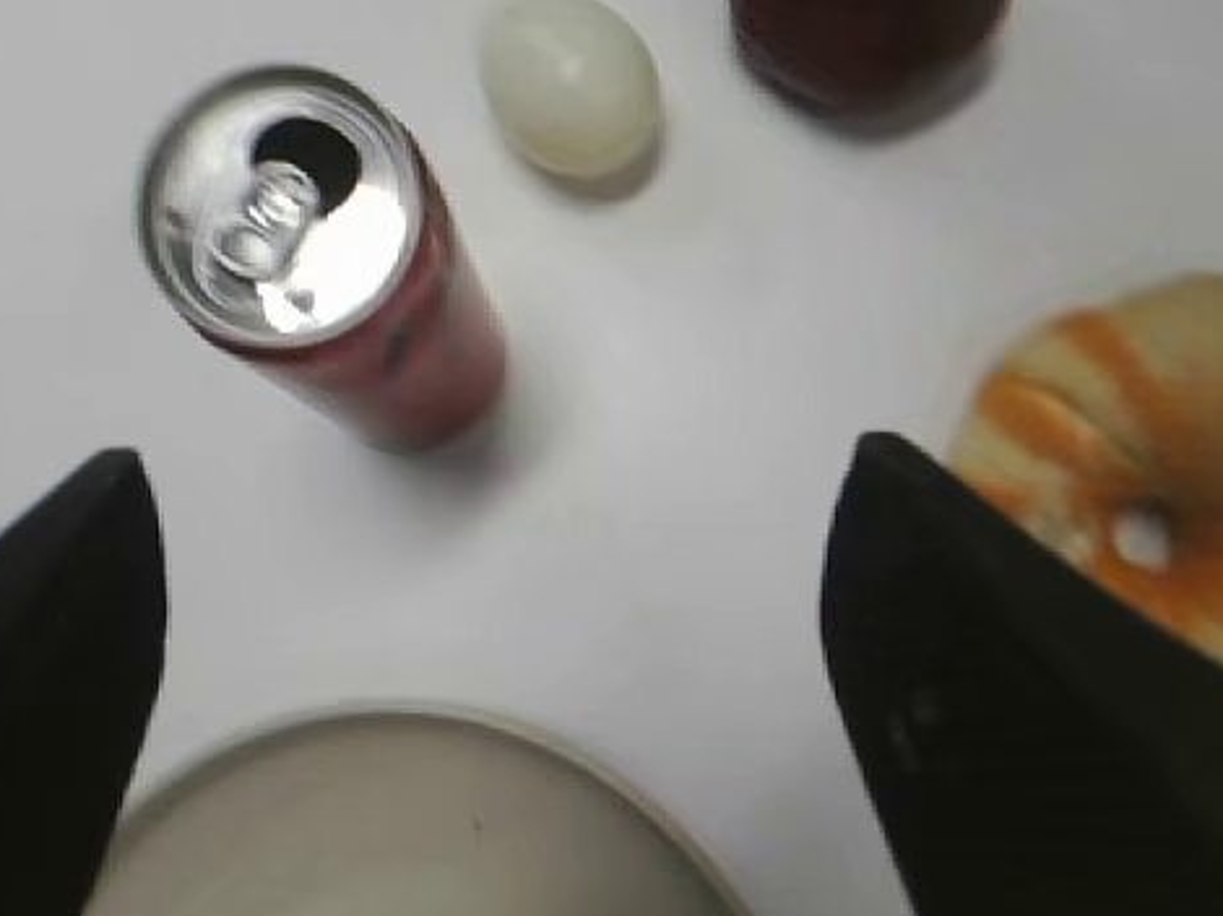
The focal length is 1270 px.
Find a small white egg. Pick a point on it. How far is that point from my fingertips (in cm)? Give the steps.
Where the fingertips would meet: pixel (498, 551), depth ≈ 12.1 cm
Small white egg: pixel (571, 81), depth ≈ 31.8 cm
Forward = object depth - fingertip depth = 31.8 - 12.1 = 19.7 cm
Right of the fingertips ≈ 1.6 cm
Down from the fingertips ≈ -7.6 cm
Total distance = sqrt(forward^2 + right^2 + down^2) = sqrt(19.7^2 + 1.6^2 + (-7.6)^2) = 21.2 cm
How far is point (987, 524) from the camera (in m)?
0.102
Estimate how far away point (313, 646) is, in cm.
33.9
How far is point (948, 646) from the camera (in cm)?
9.6
